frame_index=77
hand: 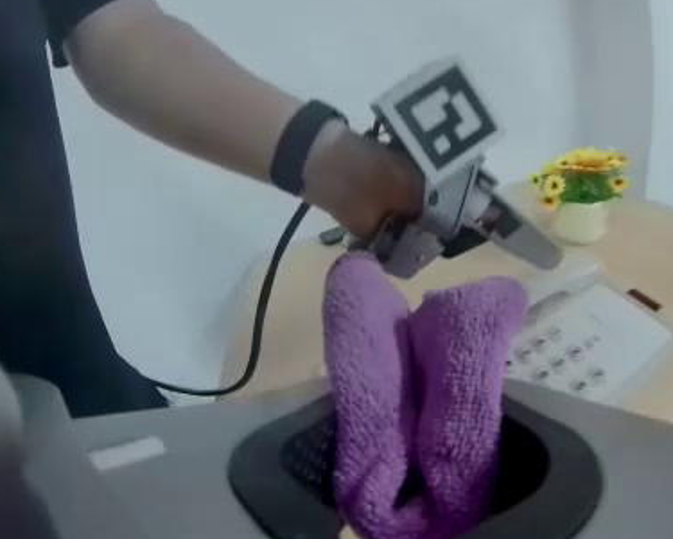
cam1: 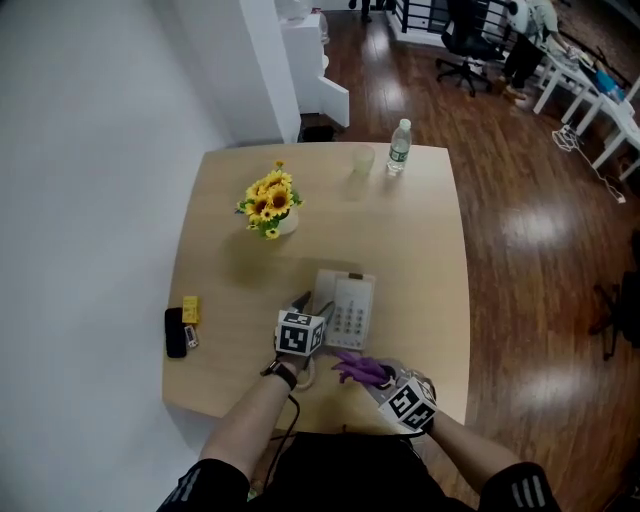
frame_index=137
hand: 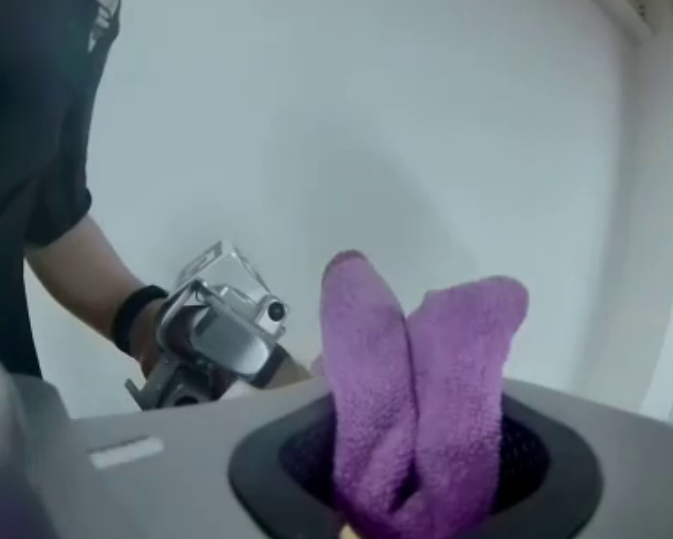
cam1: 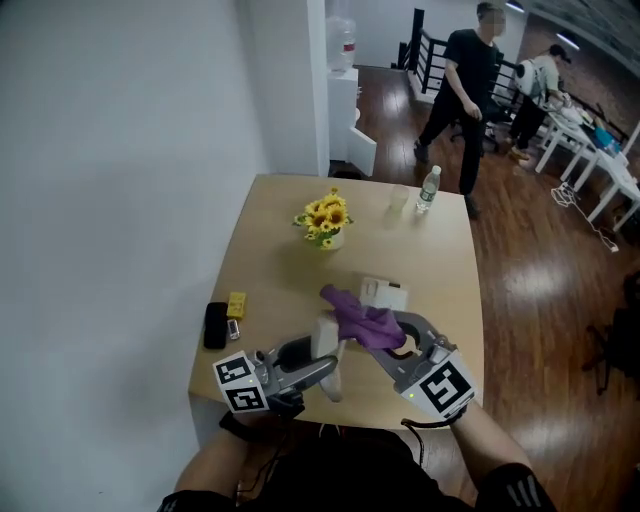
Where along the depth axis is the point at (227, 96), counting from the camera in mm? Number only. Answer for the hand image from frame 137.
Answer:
557
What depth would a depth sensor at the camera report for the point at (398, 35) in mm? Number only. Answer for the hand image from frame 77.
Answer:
550
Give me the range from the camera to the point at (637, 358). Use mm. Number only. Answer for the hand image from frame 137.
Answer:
582
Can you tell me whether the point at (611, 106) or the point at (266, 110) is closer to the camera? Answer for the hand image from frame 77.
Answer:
point at (266, 110)
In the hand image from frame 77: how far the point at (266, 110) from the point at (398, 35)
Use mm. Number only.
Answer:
648
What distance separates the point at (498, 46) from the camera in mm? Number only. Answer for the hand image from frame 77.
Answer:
552
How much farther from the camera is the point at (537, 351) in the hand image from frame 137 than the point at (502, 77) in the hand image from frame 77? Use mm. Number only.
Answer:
133
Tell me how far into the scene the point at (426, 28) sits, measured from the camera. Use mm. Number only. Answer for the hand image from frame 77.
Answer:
538
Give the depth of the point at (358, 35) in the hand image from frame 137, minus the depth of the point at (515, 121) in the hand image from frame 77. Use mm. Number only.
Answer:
-119
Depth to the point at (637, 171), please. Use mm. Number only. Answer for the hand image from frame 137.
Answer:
616
